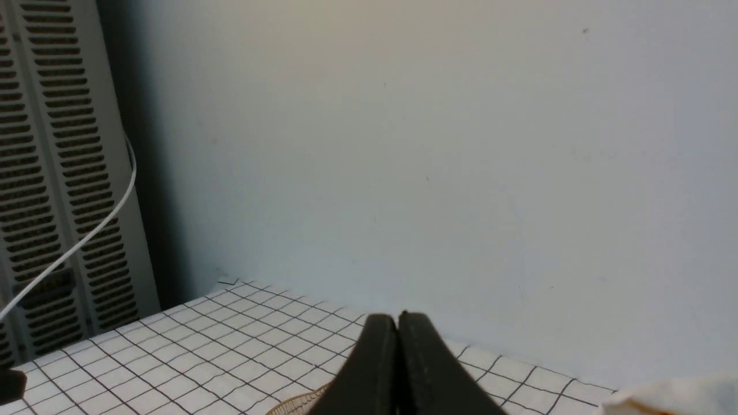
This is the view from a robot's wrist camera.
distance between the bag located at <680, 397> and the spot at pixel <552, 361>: 30.3 cm
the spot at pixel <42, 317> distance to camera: 95.8 cm
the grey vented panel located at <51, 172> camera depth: 95.1 cm
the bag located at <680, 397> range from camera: 36.2 cm
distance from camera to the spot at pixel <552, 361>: 66.0 cm
